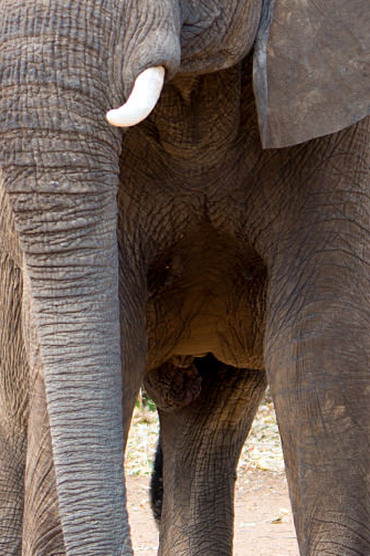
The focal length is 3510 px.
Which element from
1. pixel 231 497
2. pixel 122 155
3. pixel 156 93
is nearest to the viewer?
pixel 156 93

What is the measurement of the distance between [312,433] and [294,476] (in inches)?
6.7

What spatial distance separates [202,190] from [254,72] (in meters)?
0.54

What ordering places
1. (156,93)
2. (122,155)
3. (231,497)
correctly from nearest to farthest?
(156,93) → (122,155) → (231,497)

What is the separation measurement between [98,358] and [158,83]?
2.27ft

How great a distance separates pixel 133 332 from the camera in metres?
8.31

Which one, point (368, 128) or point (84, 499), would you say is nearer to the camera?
point (84, 499)

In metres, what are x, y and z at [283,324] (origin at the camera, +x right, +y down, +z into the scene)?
(0.23, 0.11, 8.27)

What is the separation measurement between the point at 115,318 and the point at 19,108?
64 cm

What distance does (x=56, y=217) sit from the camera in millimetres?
7170

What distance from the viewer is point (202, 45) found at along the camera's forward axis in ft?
24.6

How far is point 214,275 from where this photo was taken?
342 inches

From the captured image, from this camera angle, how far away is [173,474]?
10.5 metres

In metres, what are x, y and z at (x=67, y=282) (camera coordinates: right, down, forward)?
(-0.24, 0.01, 7.30)

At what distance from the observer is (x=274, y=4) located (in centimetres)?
784

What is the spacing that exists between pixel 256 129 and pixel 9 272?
211cm

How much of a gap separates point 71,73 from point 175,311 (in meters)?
1.98

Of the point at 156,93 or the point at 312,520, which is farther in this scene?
the point at 312,520

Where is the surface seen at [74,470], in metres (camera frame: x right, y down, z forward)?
(-0.23, 0.40, 7.28)

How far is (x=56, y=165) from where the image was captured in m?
7.05

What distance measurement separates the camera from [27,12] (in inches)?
275

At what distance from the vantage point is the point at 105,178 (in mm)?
7192
